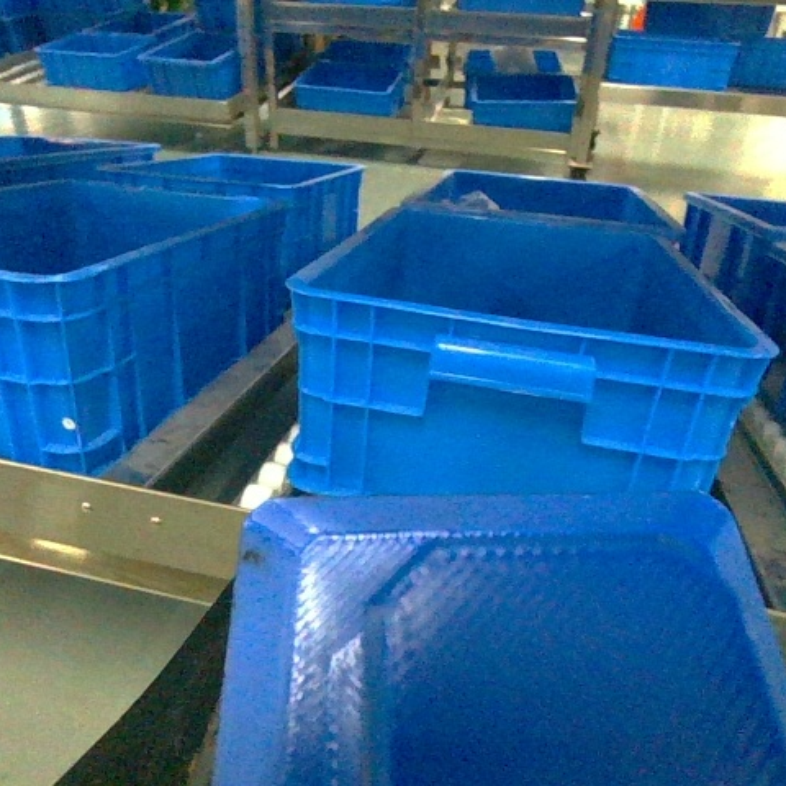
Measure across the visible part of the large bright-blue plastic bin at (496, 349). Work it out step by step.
True size ≈ 30.1 cm
Edge pixels: (300, 349), (775, 349)
Size in the image = 775 - 300 = 475 px
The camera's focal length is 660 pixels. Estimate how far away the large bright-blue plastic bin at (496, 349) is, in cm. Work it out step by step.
Depth = focal length * true size / size in the image = 660 * 30.1 / 475 = 41.8 cm
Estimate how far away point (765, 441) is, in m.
0.682
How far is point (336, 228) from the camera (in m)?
1.147
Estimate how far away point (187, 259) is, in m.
0.581
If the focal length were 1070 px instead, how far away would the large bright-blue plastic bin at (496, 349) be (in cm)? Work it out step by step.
Depth = focal length * true size / size in the image = 1070 * 30.1 / 475 = 67.8 cm
